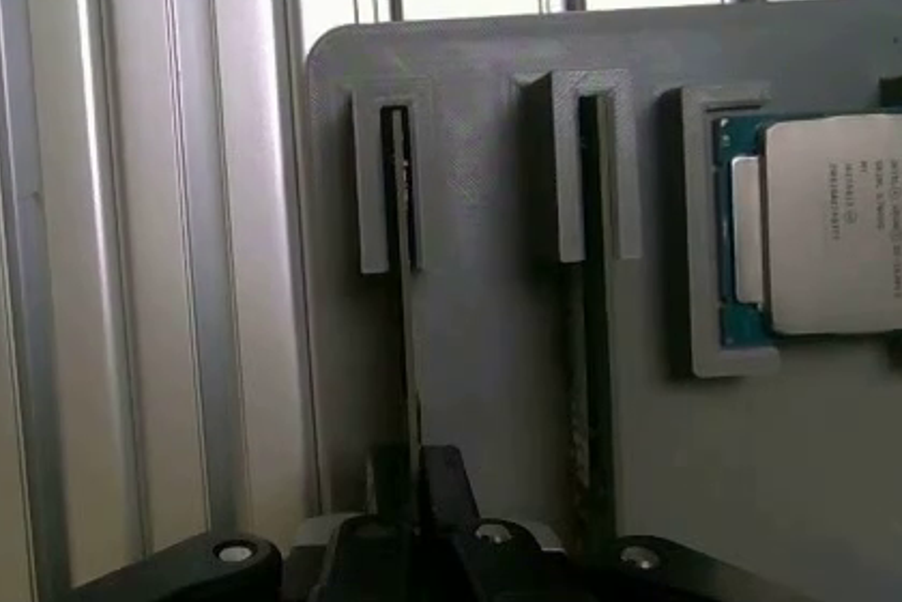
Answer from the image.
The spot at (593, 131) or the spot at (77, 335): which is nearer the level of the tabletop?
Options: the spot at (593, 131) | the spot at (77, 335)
the spot at (77, 335)
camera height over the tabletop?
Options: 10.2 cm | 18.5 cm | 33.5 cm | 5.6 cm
18.5 cm
